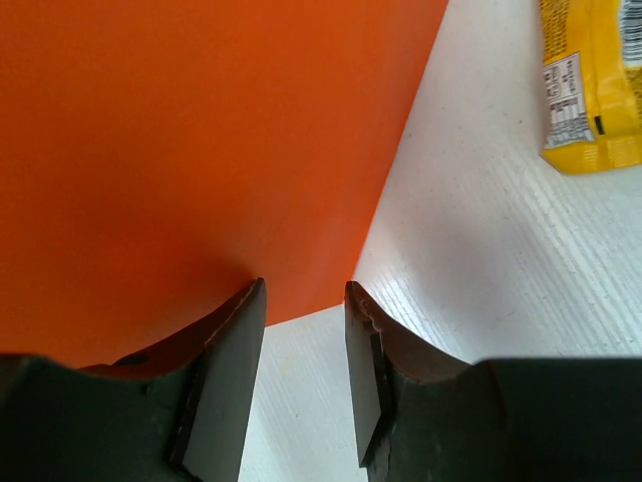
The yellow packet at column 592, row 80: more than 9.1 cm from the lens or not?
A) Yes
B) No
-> A
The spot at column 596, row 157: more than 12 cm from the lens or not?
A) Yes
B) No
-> A
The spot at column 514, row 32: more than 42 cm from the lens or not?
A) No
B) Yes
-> A
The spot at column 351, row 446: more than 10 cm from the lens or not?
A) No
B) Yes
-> B
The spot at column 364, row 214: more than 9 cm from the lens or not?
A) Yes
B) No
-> A
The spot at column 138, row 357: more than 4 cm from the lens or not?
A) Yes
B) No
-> A
